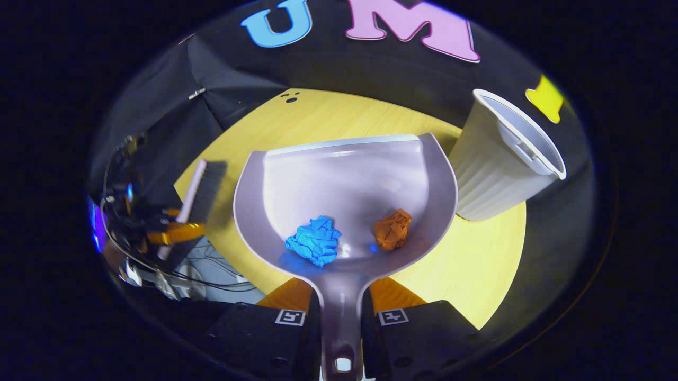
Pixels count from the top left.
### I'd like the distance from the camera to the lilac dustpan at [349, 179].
~0.177 metres

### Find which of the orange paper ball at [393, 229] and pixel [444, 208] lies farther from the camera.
the orange paper ball at [393, 229]

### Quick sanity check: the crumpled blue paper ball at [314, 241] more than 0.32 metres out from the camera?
no

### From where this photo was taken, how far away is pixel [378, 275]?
~0.107 metres

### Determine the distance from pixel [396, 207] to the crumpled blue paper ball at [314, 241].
~0.088 metres

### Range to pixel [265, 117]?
~0.403 metres

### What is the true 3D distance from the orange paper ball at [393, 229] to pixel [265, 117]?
~0.464 metres

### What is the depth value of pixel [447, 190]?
~0.129 metres

